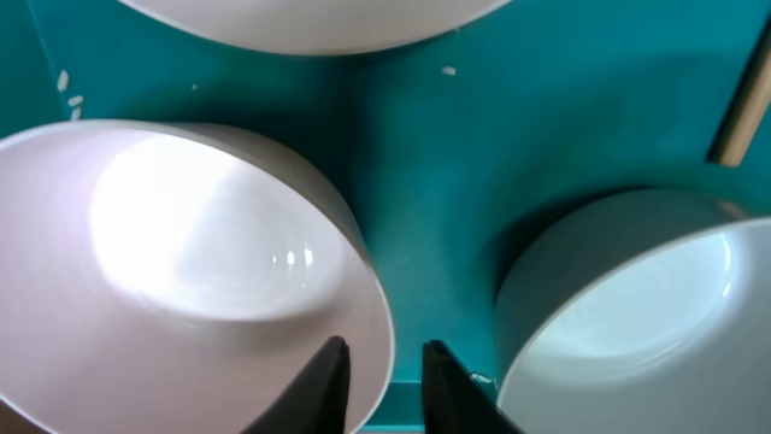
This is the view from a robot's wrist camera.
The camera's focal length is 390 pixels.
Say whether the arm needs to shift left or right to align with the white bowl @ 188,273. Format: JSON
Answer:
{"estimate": "left"}
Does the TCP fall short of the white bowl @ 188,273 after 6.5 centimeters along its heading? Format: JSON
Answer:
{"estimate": false}
